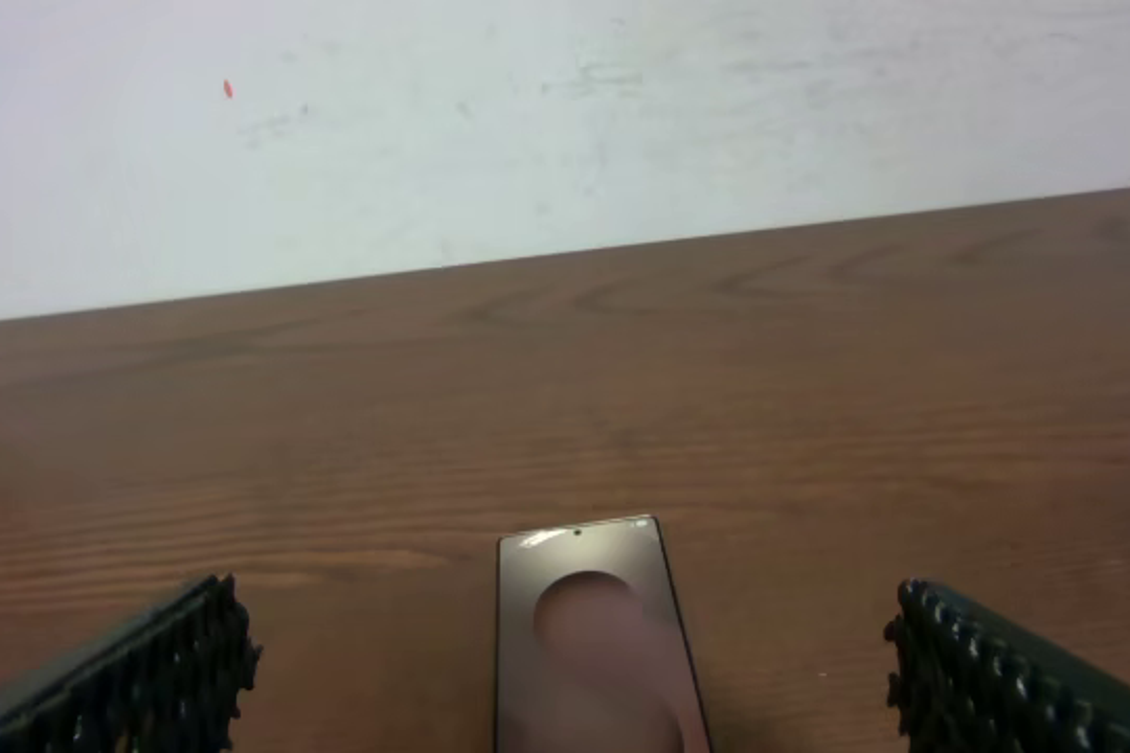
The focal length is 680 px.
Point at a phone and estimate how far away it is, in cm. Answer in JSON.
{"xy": [597, 676], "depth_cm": 26.6}
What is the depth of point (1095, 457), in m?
0.34
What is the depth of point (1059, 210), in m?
0.61
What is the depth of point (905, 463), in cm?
35.2
